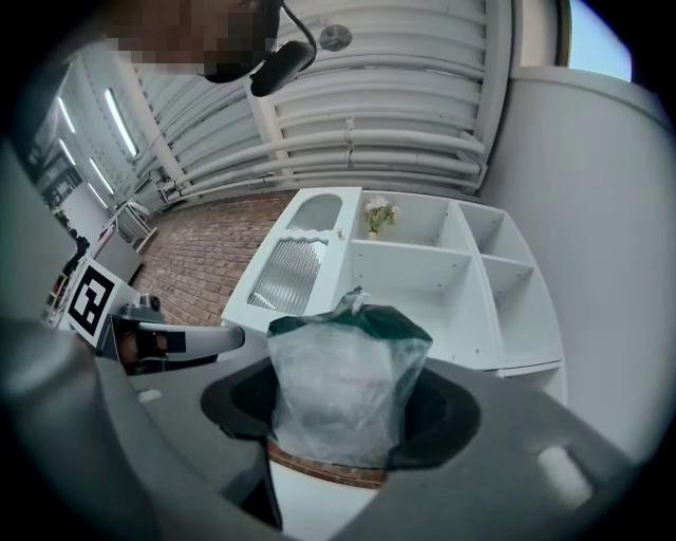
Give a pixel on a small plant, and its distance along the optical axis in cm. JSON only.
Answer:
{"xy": [379, 215], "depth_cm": 63.9}

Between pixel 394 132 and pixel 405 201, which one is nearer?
pixel 405 201

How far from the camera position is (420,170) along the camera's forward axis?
1.143 meters

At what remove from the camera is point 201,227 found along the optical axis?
144.6cm

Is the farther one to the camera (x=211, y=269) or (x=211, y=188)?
(x=211, y=188)

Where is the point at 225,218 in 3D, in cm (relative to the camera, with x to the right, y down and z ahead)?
(-121.9, -53.5, 145.6)

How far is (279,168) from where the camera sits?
4.397 feet

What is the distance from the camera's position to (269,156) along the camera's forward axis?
4.570 ft

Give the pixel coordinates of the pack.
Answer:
(343, 386)

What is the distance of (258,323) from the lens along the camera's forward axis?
36.5cm

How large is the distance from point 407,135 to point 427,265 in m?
1.053

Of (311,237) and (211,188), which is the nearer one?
(311,237)

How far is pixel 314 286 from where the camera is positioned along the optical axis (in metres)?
0.408

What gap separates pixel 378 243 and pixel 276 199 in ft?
4.645

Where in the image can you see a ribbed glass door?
[286, 276]

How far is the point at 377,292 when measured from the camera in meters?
0.676

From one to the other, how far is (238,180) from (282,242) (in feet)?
5.483

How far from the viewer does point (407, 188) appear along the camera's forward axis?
1.335m

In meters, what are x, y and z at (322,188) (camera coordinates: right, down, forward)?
(-0.084, -0.398, 0.746)

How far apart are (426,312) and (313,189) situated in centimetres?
77.1
